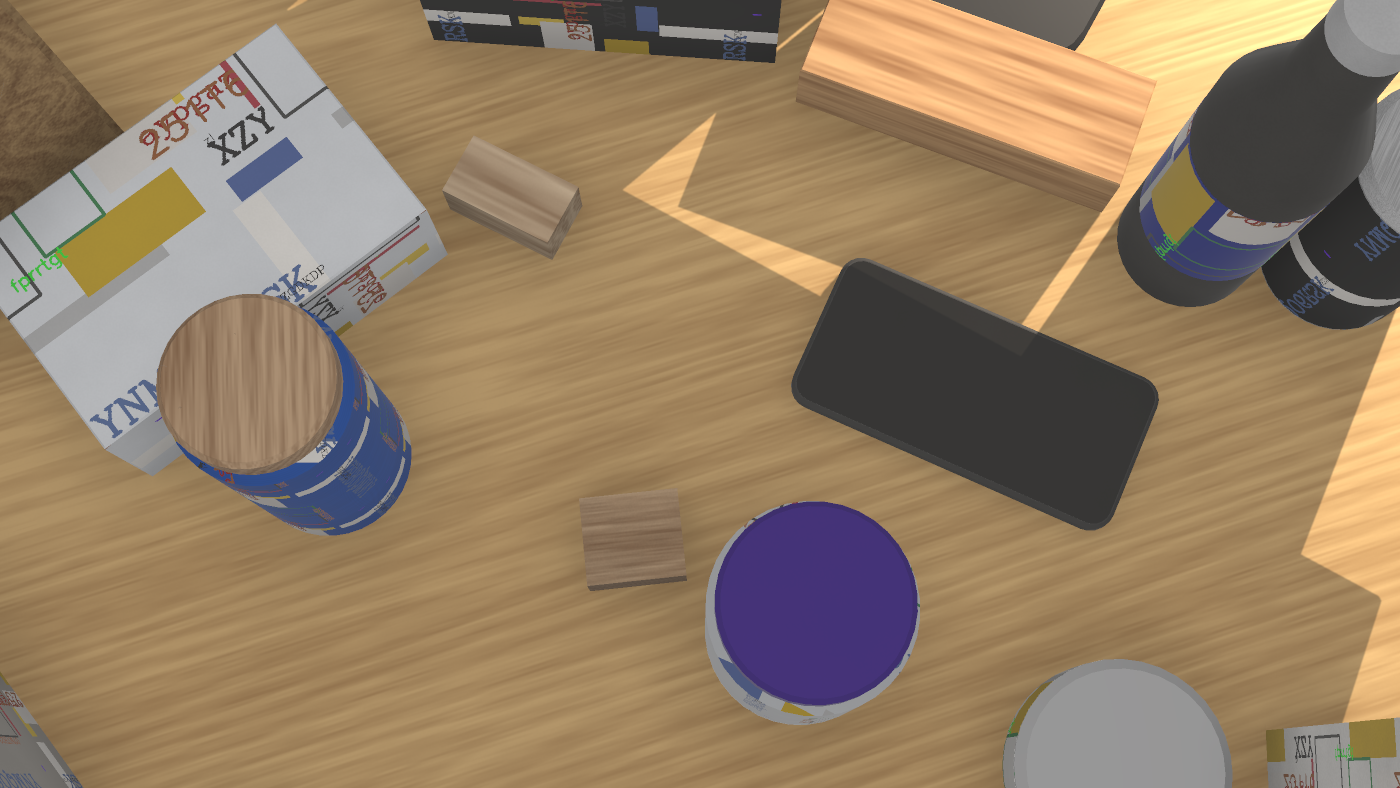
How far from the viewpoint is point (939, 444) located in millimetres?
726

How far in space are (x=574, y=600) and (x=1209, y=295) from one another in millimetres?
296

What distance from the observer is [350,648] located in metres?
0.715

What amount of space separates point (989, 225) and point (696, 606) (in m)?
0.209

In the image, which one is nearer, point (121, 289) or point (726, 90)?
point (121, 289)

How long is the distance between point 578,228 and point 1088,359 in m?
0.226

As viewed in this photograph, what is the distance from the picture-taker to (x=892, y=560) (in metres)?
0.604

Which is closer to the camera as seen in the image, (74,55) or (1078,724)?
(1078,724)

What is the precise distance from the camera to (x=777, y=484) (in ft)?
2.397

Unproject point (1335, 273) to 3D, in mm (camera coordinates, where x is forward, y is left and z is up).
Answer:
(689, -253, 48)

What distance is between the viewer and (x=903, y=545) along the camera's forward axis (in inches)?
28.54

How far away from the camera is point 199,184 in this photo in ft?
2.278

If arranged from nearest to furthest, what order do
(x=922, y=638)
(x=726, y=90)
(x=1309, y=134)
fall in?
(x=1309, y=134) < (x=922, y=638) < (x=726, y=90)

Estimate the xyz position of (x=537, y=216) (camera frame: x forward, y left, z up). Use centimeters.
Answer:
(73.1, 6.9, 7.5)

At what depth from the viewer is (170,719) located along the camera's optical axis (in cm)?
70.9

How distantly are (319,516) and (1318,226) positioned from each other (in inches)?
16.01

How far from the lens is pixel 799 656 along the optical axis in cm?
59.7
